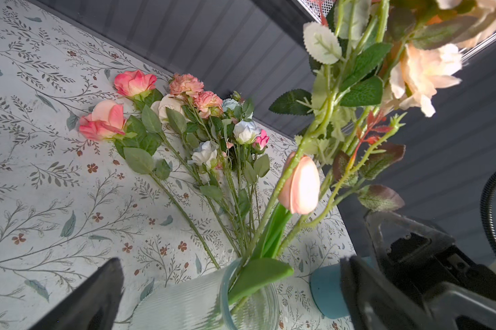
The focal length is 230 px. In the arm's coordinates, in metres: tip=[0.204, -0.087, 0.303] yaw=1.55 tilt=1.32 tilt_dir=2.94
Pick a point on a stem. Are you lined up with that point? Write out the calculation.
Stem: pixel (153, 176)
Spot straight below the gripper: below the picture
Offset right in the picture ~ 0.025 m
Offset up in the picture ~ 0.233 m
Picture right, in the arm's axes = (cos(yaw), sin(yaw)) = (cos(1.55), sin(1.55)) = (0.021, 1.000)
Picture up, in the arm's axes = (-sin(yaw), cos(yaw)) = (-1.000, 0.021)
Move = offset right * picture right + offset up * picture up = 0.025 * (0.021, 1.000) + 0.233 * (-1.000, 0.021) = (-0.232, 0.030) m
Goal = tip + move = (0.204, -0.087) + (-0.232, 0.030) = (-0.028, -0.057) m
Distance to move = sqrt((-0.232)**2 + 0.030**2) = 0.234 m
Lined up (within 0.02 m)? 0.234 >= 0.02, so no
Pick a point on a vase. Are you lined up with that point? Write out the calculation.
Vase: pixel (184, 311)
Spot straight below the gripper: below the picture
Offset right in the picture ~ 0.069 m
Offset up in the picture ~ 0.021 m
Picture right, in the arm's axes = (cos(yaw), sin(yaw)) = (cos(1.55), sin(1.55)) = (0.021, 1.000)
Picture up, in the arm's axes = (-sin(yaw), cos(yaw)) = (-1.000, 0.021)
Move = offset right * picture right + offset up * picture up = 0.069 * (0.021, 1.000) + 0.021 * (-1.000, 0.021) = (-0.020, 0.069) m
Goal = tip + move = (0.204, -0.087) + (-0.020, 0.069) = (0.184, -0.018) m
Distance to move = sqrt((-0.020)**2 + 0.069**2) = 0.072 m
Lined up (within 0.02 m)? 0.072 >= 0.02, so no
